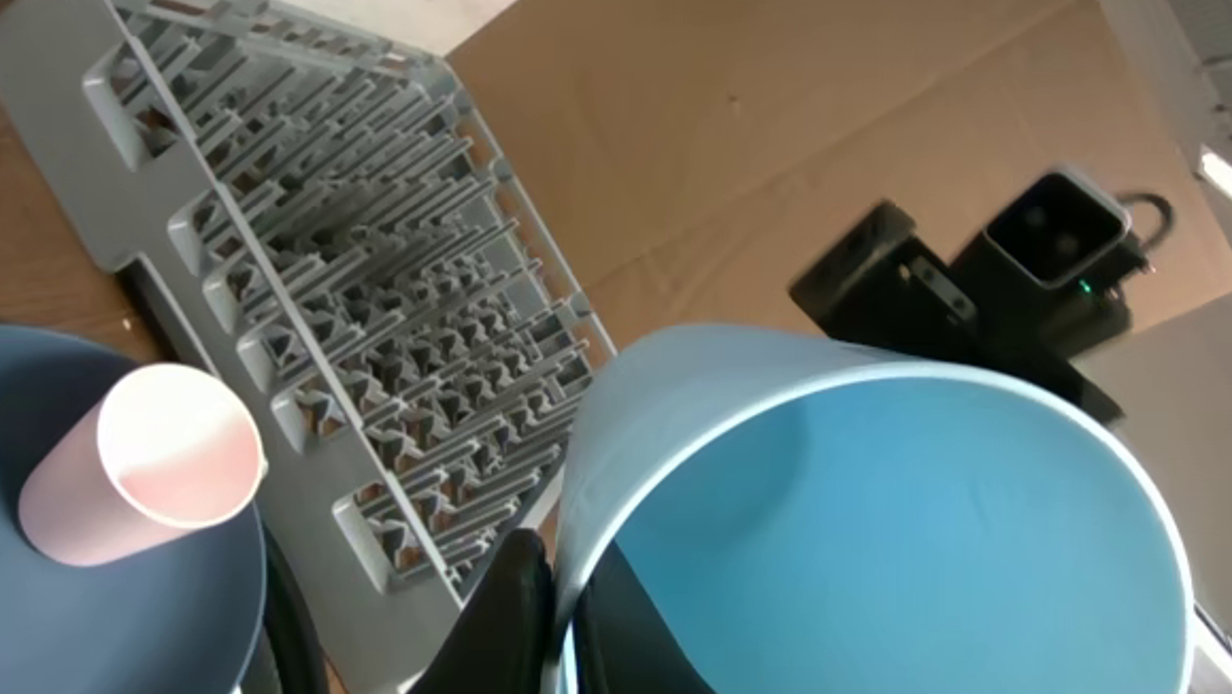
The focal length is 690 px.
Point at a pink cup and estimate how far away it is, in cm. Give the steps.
Location: (152, 473)
Endpoints: (108, 390), (161, 541)
Apparent span = √((161 − 108)² + (541 − 390)²) = 160 px
Real span ≈ 6.6 cm
Depth = focal length × real span ÷ apparent span = 690 × 6.6 ÷ 160 = 28.5 cm
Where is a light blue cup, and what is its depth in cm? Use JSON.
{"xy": [898, 539], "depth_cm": 13.6}
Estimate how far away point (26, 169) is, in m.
0.401
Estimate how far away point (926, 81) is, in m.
0.875
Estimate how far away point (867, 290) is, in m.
0.345
